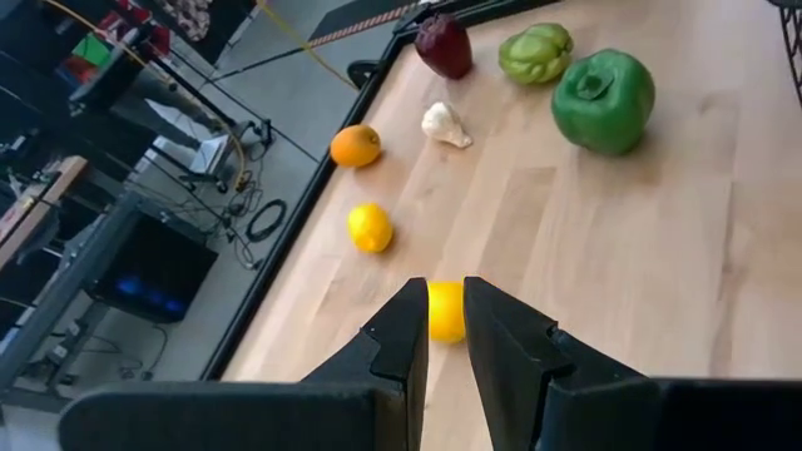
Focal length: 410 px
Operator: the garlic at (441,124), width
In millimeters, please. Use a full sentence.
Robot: Side to side, the width of the garlic at (441,124) is about 41mm.
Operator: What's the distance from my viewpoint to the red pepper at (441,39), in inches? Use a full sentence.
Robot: Seen from the camera, the red pepper at (441,39) lies at a depth of 21.2in.
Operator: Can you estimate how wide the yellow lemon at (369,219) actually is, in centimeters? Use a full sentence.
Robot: Side to side, the width of the yellow lemon at (369,219) is about 4.7cm.
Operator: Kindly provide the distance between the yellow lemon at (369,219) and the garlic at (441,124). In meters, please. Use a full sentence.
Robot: Between the yellow lemon at (369,219) and the garlic at (441,124), the distance is 0.149m.
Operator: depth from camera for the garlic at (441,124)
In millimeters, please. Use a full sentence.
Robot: The garlic at (441,124) has a depth from the camera of 495mm.
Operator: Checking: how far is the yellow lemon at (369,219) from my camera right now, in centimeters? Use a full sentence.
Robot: Relative to the camera, the yellow lemon at (369,219) sits at a depth of 45.7cm.
